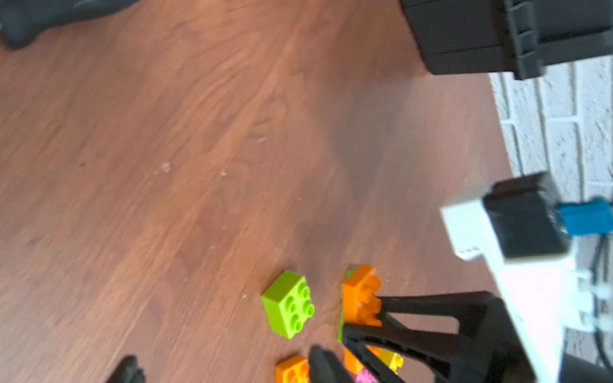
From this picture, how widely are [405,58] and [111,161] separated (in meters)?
0.371

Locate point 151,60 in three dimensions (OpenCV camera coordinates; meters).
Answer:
(-0.090, -0.071, 0.197)

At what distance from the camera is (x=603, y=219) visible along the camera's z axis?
0.207 m

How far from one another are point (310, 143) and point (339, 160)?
0.045 metres

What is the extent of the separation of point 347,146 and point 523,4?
20.7 centimetres

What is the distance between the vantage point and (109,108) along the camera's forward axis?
18.0 cm

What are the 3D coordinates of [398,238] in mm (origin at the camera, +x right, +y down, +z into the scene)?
(100, 48, 464)

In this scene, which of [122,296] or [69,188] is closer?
[69,188]

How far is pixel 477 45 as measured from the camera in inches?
17.68

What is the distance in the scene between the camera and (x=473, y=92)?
647 mm

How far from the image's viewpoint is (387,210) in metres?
0.436

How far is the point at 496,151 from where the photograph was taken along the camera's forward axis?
0.767 m

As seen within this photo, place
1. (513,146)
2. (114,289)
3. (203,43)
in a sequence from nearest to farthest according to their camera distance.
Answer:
(114,289), (203,43), (513,146)

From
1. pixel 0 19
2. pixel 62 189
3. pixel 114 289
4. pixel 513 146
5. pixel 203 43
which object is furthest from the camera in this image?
pixel 513 146

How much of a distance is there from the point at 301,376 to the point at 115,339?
170 mm

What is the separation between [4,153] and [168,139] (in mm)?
87

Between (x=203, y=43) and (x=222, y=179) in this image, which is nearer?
(x=203, y=43)

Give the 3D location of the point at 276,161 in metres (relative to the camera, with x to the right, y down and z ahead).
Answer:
(-0.026, -0.022, 0.290)

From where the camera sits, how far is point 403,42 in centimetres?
44.8

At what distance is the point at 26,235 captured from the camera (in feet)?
0.510

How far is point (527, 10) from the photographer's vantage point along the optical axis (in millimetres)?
388

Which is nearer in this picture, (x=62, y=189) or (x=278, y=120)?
(x=62, y=189)

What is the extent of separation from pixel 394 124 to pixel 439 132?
13.7 cm
